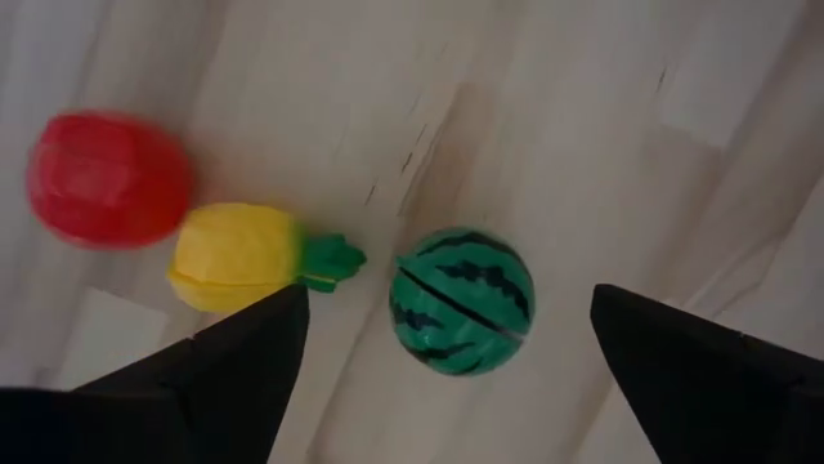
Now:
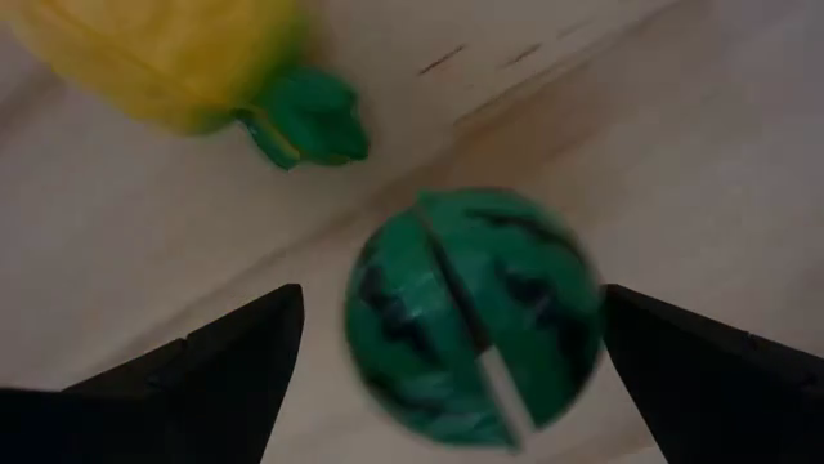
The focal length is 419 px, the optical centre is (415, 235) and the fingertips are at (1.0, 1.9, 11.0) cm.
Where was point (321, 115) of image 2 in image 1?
[333, 255]
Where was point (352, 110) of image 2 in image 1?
[345, 242]
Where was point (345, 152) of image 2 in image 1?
[354, 262]
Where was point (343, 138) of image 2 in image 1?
[349, 257]
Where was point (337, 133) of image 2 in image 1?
[345, 256]
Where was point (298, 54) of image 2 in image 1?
[308, 236]
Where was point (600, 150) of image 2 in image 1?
[476, 175]
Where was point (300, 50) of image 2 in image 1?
[308, 233]
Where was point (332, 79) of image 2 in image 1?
[328, 235]
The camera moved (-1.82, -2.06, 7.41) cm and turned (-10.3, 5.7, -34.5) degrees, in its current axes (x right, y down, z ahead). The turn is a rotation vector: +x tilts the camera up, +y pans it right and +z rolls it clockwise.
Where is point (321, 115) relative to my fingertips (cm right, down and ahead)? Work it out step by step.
Same point in image 1: (333, 255)
Lens distortion: small
With the camera's turn undone = (333, 255) rotated by (10.3, -5.7, 34.5) degrees = (315, 118)
Disparity in x = 315 - 321 = -6 px, too small to triangulate
Depth by eye ≈ 9.2 cm
Right of the camera = (x - centre x) * depth / focal length = (321 - 415) * 9.2 / 419 = -2.1 cm
Down from the camera = (y - centre y) * depth / focal length = (115 - 235) * 9.2 / 419 = -2.6 cm
From the fingertips = (right, down, depth) - fingertips = (-2.1, -2.6, 9.2) - (1.0, 1.9, 11.0) = (-3.1, -4.5, -1.8) cm
Between the fingers? no
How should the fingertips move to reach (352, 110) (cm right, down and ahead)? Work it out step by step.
Same point in image 1: (345, 242)
Lens distortion: small, but the parallax is too slight for a reliable depth
Depth by eye ≈ 9.9 cm
Right of the camera = (x - centre x) * depth / focal length = (352 - 415) * 9.9 / 419 = -1.5 cm
Down from the camera = (y - centre y) * depth / focal length = (110 - 235) * 9.9 / 419 = -3.0 cm
From the fingertips = (right, down, depth) - fingertips = (-1.5, -3.0, 9.9) - (1.0, 1.9, 11.0) = (-2.5, -4.9, -1.1) cm
Between the fingers? no
